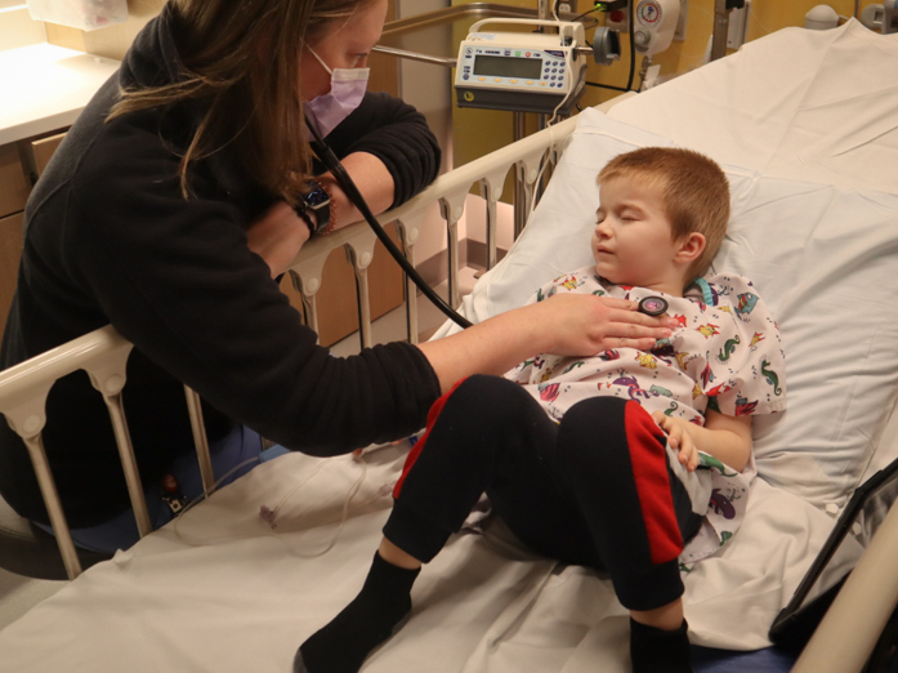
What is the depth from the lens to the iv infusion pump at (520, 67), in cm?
175.5
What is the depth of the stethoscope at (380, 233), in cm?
119.3
